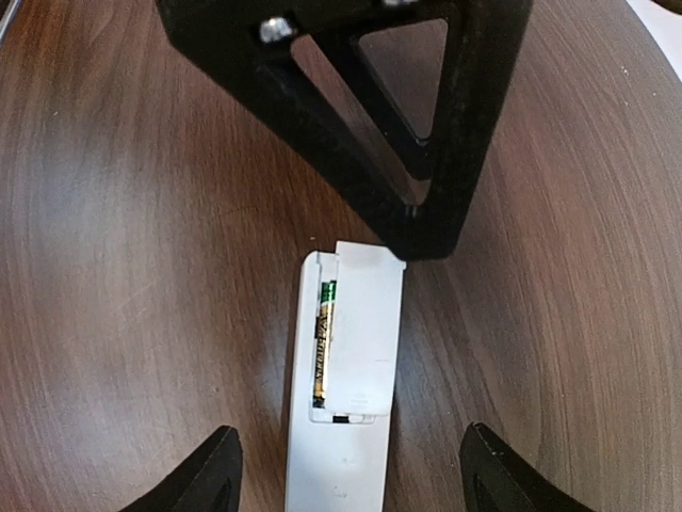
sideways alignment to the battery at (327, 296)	Left by 0.8 centimetres.
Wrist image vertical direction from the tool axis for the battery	Up.
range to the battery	12.7 centimetres.
